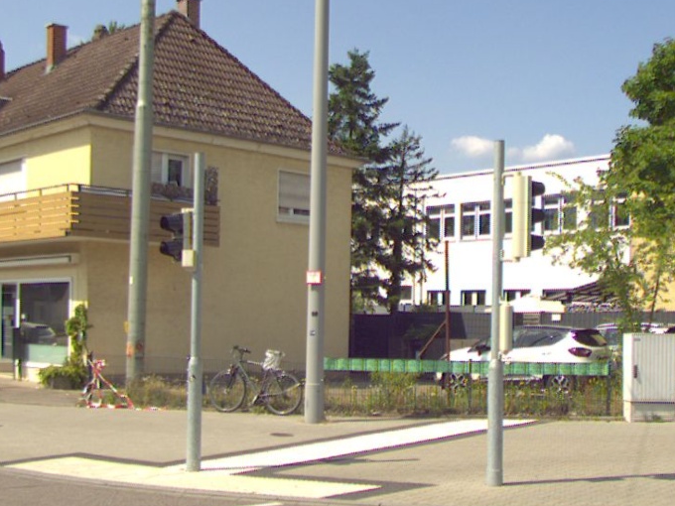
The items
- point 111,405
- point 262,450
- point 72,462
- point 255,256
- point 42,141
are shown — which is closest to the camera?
point 72,462

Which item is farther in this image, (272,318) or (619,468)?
(272,318)

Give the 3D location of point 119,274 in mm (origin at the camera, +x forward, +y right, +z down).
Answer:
(23982, -5352, 513)

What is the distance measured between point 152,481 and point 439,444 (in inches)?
167

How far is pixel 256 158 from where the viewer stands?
2718cm

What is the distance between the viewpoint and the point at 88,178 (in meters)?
23.6

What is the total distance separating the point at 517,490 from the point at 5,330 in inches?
755

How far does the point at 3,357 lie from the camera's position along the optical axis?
2726 cm

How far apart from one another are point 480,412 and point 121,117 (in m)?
12.0

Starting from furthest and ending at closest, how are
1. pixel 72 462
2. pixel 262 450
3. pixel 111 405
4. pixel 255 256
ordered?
pixel 255 256
pixel 111 405
pixel 262 450
pixel 72 462

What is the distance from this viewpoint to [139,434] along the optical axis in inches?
549

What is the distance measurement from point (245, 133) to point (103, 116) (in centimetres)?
455

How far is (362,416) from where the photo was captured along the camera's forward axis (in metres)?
16.3

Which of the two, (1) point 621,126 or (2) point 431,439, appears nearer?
(2) point 431,439

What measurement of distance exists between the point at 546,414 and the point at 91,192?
1165 centimetres

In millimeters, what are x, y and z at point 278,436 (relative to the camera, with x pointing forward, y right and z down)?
(13744, -848, 2484)

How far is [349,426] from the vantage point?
14.9 m

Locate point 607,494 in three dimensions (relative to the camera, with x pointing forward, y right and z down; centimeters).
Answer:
(940, 259, 224)

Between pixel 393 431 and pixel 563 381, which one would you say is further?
pixel 563 381

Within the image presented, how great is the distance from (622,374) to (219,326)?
11.6 m

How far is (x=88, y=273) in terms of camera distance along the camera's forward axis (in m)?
23.4

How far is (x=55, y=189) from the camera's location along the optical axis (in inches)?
974

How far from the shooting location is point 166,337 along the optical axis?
24911mm
